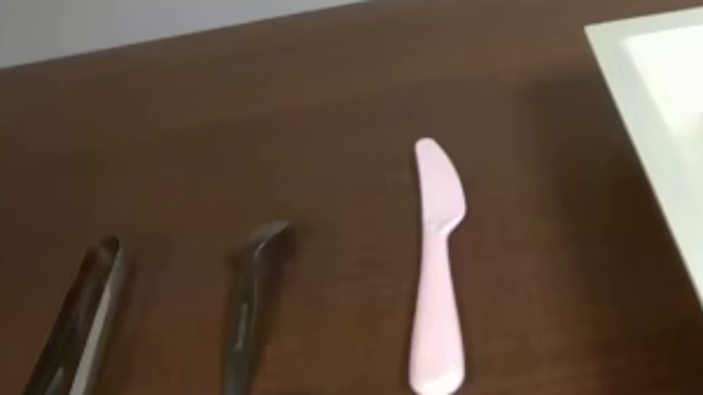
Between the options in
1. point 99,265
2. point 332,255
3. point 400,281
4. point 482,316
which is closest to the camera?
point 482,316

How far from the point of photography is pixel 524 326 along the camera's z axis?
0.309 m

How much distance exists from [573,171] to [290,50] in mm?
264

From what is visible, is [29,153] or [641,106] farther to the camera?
[29,153]

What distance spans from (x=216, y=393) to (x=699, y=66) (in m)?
0.285

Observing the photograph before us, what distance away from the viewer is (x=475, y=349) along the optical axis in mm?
306

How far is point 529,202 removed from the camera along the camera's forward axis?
369mm

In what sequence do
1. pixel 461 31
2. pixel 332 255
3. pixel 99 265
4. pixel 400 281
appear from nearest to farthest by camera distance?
pixel 400 281, pixel 332 255, pixel 99 265, pixel 461 31

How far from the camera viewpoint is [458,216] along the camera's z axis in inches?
14.66

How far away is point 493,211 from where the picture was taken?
36.9 centimetres

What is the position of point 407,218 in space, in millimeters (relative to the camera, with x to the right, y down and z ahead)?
(29, 10, 383)

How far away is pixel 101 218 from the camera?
1.481 feet

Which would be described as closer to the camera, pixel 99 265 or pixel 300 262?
pixel 300 262

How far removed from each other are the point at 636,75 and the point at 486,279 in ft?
0.406

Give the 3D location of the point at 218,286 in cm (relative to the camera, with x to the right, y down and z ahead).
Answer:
(-6.2, 4.2, 37.9)

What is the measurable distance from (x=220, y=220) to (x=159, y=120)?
0.451 feet

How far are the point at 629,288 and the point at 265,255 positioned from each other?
17.7 cm

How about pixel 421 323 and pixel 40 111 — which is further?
pixel 40 111

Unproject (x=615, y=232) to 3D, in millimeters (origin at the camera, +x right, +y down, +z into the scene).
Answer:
(121, 16, 337)

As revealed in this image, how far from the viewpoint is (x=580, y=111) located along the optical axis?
1.367 feet

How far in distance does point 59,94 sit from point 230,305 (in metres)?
0.309

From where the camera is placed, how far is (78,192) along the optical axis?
0.478 meters

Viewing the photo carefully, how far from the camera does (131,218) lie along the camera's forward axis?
1.456ft
